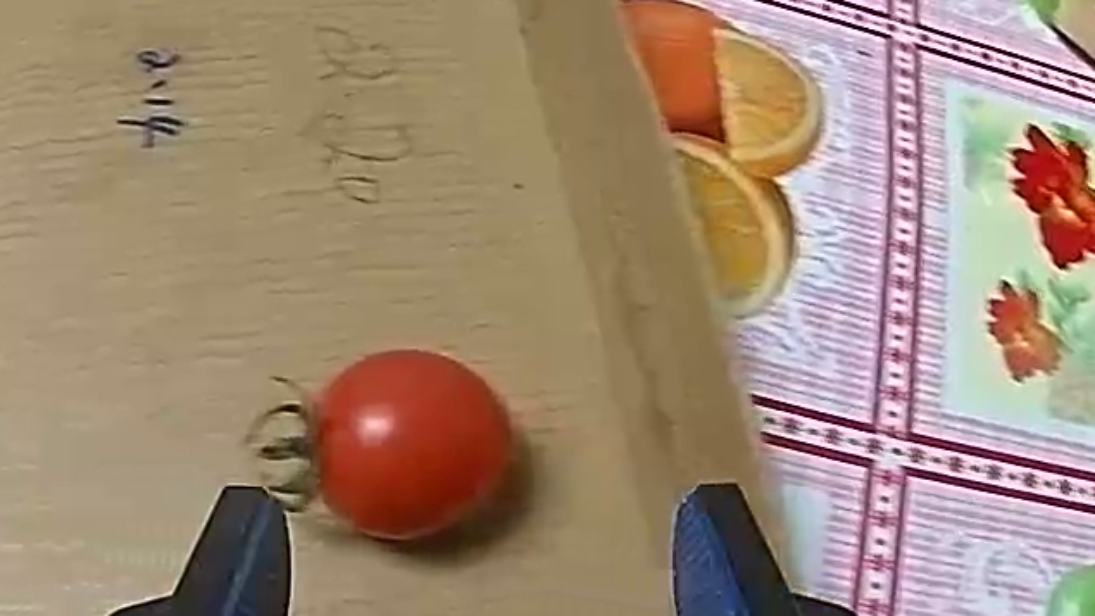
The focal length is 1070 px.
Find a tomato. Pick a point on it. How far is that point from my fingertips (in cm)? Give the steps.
Where the fingertips would meet: at (475, 515), depth ~ 13.1 cm
Tomato: at (411, 433), depth ~ 16.6 cm
Ahead = object depth - fingertip depth = 16.6 - 13.1 = 3.5 cm
Right of the fingertips ~ -1.0 cm
Down from the fingertips ~ -0.4 cm
Total distance = sqrt(ahead**2 + right**2 + down**2) = sqrt(3.5**2 + (-1.0)**2 + (-0.4)**2) = 3.7 cm
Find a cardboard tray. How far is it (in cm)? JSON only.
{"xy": [354, 114], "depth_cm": 23.6}
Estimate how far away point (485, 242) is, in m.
0.222
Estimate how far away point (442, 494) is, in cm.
16.8
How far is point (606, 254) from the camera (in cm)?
21.5
